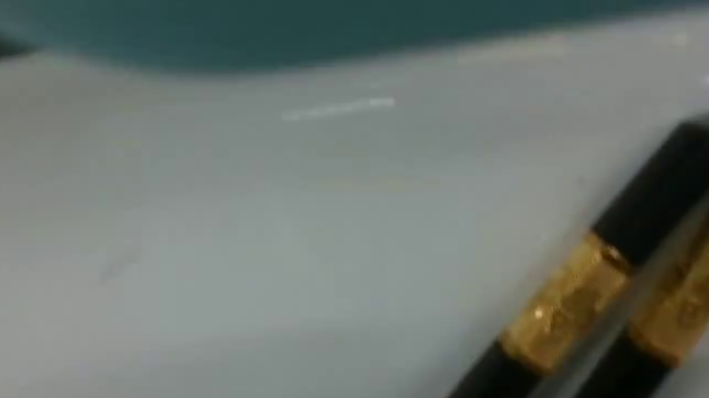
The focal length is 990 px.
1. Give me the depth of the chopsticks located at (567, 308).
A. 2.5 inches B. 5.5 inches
B
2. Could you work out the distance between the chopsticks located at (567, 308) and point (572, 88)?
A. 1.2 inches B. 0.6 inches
A
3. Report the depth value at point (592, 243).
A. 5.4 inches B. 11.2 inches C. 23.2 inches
A
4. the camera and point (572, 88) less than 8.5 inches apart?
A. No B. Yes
B
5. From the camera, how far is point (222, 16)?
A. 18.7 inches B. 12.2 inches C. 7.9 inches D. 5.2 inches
D
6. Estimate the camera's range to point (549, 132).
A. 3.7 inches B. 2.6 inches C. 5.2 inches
C
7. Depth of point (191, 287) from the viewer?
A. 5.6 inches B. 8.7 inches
A
